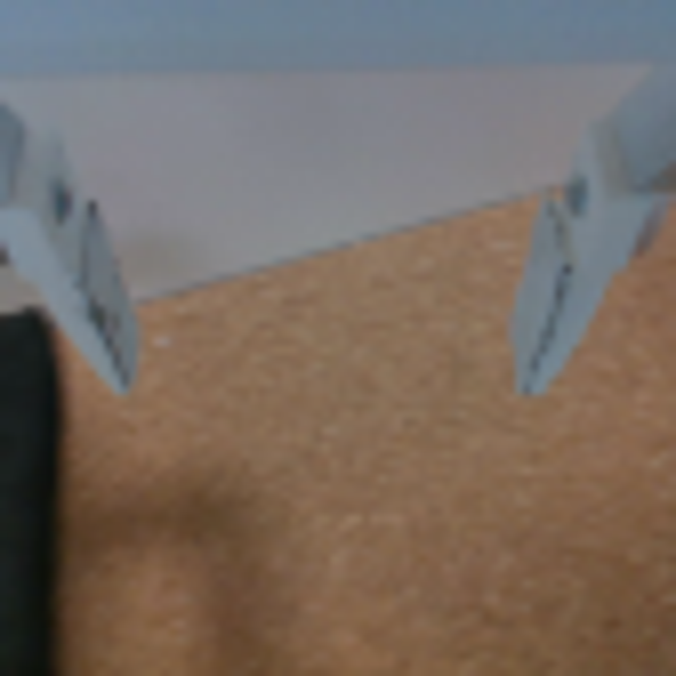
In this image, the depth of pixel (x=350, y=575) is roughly 393 millimeters.
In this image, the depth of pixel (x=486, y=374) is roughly 456 millimeters.
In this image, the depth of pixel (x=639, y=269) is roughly 489 millimeters.
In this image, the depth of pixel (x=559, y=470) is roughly 413 millimeters.
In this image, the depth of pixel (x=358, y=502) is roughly 416 millimeters.
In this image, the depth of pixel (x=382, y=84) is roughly 503 millimeters.
